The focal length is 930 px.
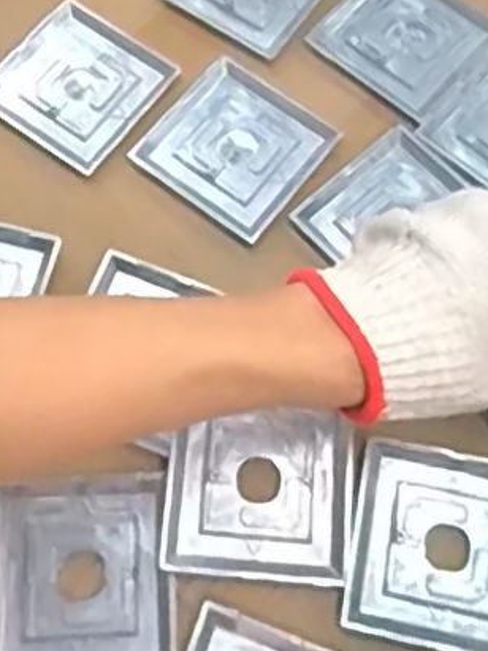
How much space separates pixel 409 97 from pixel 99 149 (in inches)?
7.40

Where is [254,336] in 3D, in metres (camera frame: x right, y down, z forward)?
(0.004, 0.004, 0.361)

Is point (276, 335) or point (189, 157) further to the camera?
point (189, 157)

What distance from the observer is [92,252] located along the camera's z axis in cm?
50.9

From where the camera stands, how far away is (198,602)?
461 millimetres

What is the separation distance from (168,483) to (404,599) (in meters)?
0.124

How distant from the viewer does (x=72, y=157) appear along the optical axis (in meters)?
0.534

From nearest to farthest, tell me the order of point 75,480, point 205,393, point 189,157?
1. point 205,393
2. point 75,480
3. point 189,157

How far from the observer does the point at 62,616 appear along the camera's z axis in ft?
1.496

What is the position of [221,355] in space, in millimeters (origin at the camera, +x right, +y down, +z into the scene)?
(-9, 11, 353)

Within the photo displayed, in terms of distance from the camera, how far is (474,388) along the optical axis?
15.26 inches

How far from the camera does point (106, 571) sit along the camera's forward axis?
46.4cm

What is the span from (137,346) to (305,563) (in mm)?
175

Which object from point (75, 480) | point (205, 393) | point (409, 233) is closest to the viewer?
point (205, 393)

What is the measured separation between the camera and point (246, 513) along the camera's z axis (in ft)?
1.531

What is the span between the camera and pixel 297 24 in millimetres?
563

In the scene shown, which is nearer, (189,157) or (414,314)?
(414,314)

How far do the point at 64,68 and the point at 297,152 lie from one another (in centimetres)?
15.2

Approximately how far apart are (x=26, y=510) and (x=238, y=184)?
20.8cm

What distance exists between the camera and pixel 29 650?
17.78 inches

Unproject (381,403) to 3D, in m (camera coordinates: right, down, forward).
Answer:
(0.054, 0.030, 0.377)

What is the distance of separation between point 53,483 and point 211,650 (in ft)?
0.356

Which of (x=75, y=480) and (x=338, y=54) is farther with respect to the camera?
(x=338, y=54)
